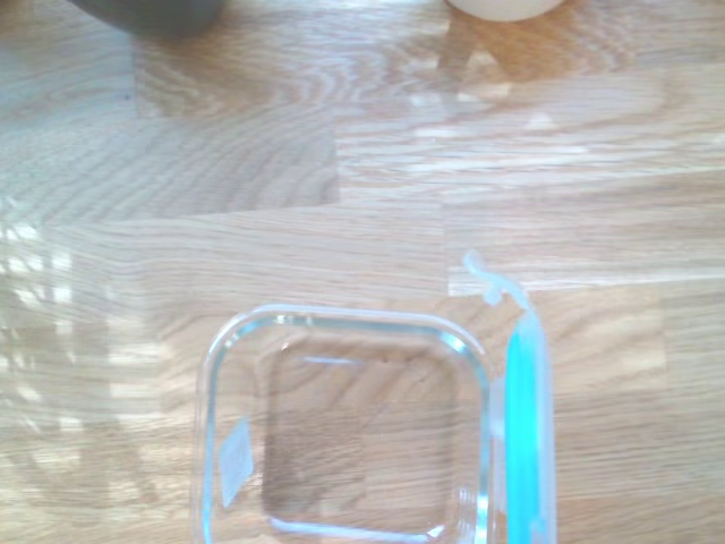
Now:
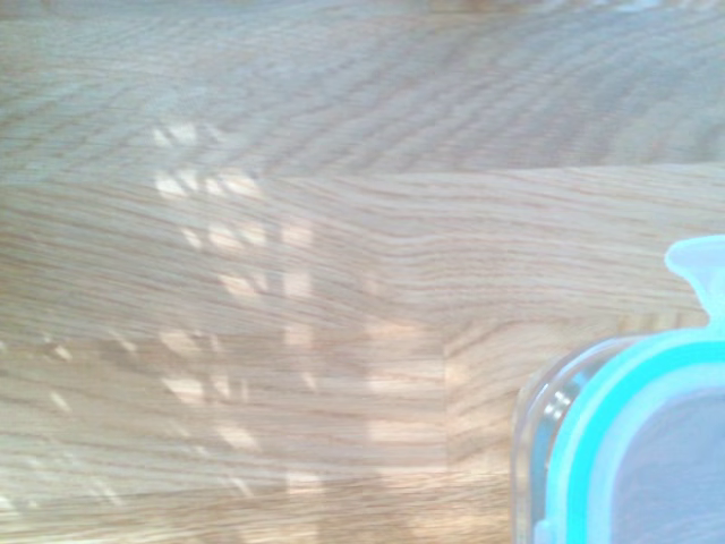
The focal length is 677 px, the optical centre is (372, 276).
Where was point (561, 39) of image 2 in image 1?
[223, 128]
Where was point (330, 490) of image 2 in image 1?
[87, 429]
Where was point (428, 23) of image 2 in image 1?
[138, 124]
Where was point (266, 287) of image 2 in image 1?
[44, 297]
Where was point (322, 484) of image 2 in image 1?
[82, 425]
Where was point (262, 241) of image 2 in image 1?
[40, 268]
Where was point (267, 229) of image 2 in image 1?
[43, 260]
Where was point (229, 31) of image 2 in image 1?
[18, 139]
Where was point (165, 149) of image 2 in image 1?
out of view
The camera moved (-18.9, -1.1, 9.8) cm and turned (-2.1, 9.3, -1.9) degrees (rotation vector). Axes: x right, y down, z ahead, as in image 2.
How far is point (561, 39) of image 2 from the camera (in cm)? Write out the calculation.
Same point in image 1: (223, 128)
Lens distortion: small
Corrected for the turn = (223, 128) rotated by (2.1, -9.3, 1.9) degrees = (106, 86)
Parallax in x = 106 − 561 = -455 px
Pixels from centre = 106 − 372 = -266 px
Depth = (focal length × move right − pixels from centre × move ahead) ÷ parallax = (677 × (-18.9) − (-266) × 9.8) ÷ (-455) = (-12795.3 − (-2606.8)) ÷ (-455) = -10188.5 ÷ (-455) = 22.4 cm
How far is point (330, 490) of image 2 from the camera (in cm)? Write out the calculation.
Same point in image 1: (87, 429)
Lens distortion: small
Corrected for the turn = (87, 429) rotated by (2.1, -9.3, 1.9) degrees = (-55, 403)
Parallax in x = -55 − 330 = -385 px
Pixels from centre = -55 − 372 = -427 px
Depth = (focal length × move right − pixels from centre × move ahead) ÷ parallax = (677 × (-18.9) − (-427) × 9.8) ÷ (-385) = (-12795.3 − (-4184.6)) ÷ (-385) = -8610.7 ÷ (-385) = 22.4 cm
